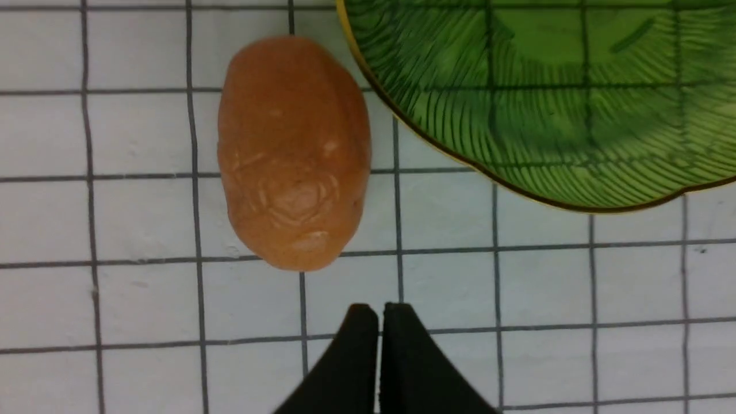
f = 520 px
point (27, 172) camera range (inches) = 9
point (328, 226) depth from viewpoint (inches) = 8
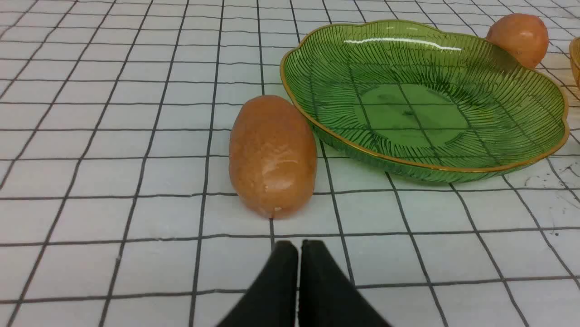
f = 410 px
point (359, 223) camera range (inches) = 11
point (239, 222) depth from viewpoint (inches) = 11
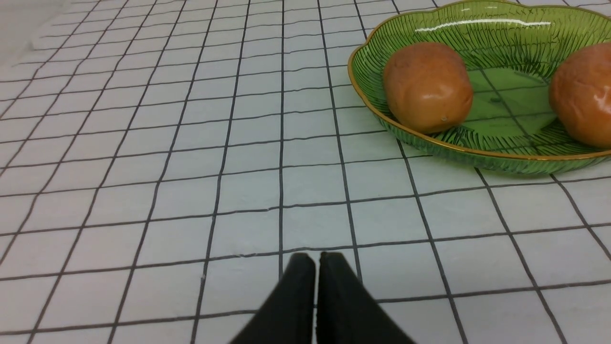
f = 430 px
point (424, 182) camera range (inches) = 12
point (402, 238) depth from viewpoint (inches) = 11
